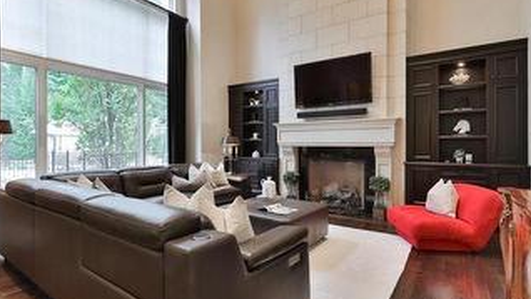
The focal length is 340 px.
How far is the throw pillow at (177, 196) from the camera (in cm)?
224.3
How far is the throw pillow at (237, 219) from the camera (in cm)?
201.5
